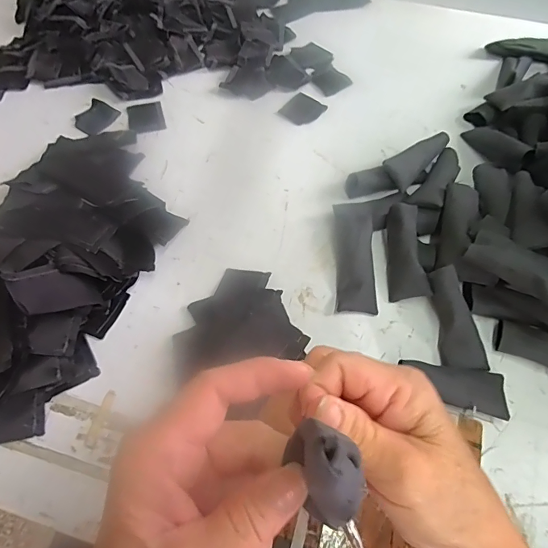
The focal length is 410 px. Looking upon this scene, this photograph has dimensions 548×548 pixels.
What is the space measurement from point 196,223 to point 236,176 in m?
0.084

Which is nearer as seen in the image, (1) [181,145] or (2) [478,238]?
(2) [478,238]

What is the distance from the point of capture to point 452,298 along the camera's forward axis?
1.318 feet

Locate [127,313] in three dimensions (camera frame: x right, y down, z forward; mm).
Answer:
(-152, 41, 431)

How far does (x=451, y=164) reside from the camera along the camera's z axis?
0.505 metres

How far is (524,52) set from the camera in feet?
2.076

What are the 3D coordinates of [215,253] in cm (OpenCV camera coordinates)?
(-6.6, -2.3, 46.8)

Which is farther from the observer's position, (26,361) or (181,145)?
(181,145)

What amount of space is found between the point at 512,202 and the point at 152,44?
531mm

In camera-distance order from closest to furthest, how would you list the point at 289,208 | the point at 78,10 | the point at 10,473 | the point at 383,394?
the point at 383,394
the point at 10,473
the point at 289,208
the point at 78,10

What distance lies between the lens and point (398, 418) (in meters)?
0.187

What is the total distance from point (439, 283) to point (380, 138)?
0.248 m

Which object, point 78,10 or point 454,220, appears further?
point 78,10

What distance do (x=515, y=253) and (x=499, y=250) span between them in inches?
0.54

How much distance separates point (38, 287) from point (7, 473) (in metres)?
0.162

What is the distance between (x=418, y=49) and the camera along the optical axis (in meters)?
0.656

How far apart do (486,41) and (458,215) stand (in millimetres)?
402

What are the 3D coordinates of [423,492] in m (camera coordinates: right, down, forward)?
(0.062, 0.090, 0.171)

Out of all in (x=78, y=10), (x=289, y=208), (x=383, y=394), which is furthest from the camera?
(x=78, y=10)

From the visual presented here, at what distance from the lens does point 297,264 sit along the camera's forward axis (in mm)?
463

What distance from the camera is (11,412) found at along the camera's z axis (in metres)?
0.373

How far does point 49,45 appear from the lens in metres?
0.604

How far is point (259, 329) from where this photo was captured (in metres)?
0.401
